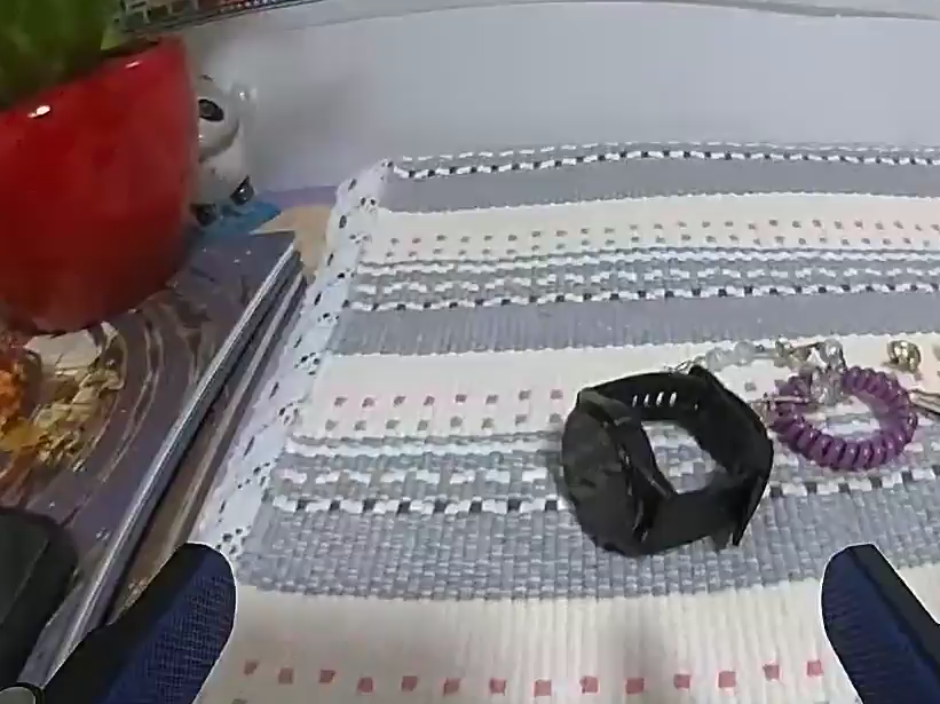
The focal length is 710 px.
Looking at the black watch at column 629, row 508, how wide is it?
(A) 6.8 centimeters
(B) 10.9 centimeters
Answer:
(A)
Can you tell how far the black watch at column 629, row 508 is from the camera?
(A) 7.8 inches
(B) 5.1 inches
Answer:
(A)
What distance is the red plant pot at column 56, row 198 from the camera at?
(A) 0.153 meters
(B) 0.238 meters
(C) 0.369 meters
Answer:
(B)
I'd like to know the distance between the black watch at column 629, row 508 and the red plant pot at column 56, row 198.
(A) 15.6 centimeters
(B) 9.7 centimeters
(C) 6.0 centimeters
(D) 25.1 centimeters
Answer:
(D)
